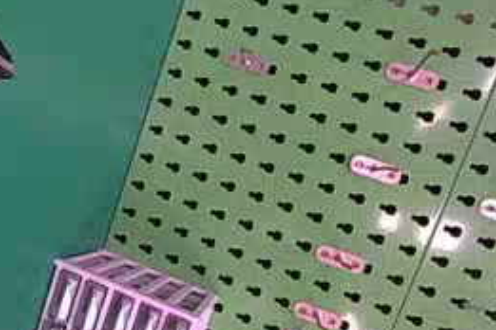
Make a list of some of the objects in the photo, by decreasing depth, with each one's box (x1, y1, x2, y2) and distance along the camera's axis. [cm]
1. pink pegboard hook: [224, 47, 274, 76], 62.4 cm
2. pink pegboard hook: [295, 302, 344, 330], 62.0 cm
3. pink pegboard hook: [315, 245, 367, 275], 61.5 cm
4. pink pegboard hook: [350, 156, 405, 186], 59.8 cm
5. pink pegboard hook: [384, 49, 441, 91], 57.9 cm

